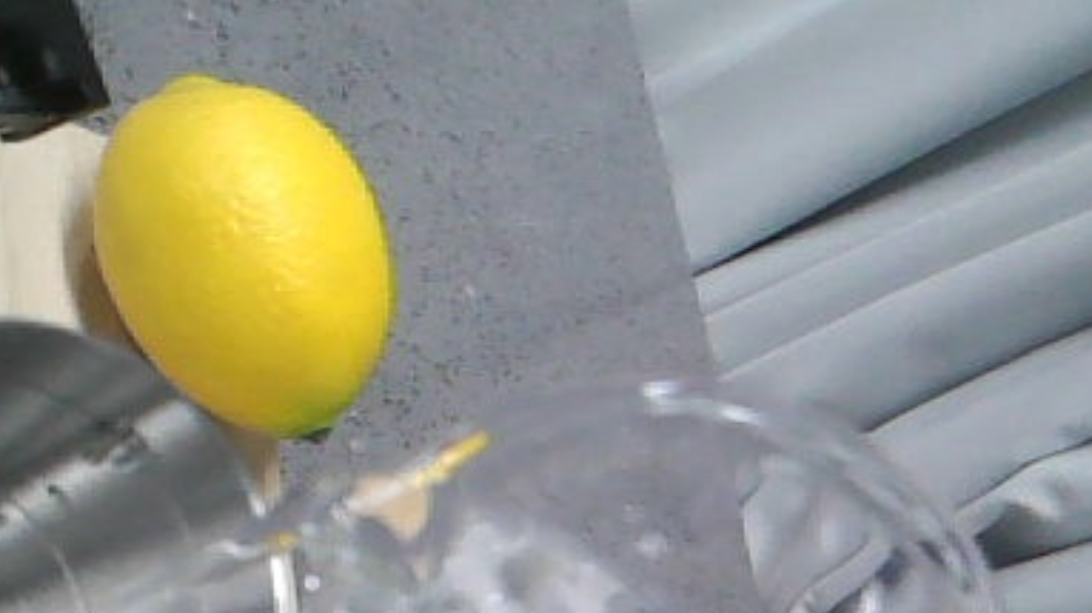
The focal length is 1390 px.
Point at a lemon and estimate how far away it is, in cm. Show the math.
Position in the image: (240, 246)
Edge pixels: (119, 123), (369, 373)
Size in pixels = sqrt((369 - 119)**2 + (373 - 123)**2) = 354 px
Physical size ~ 7.8 cm
Distance = focal length * physical size / size in pixels = 1390 * 7.8 / 354 = 30.6 cm
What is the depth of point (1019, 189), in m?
0.61
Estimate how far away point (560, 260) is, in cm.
58.2
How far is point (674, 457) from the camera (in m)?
0.12
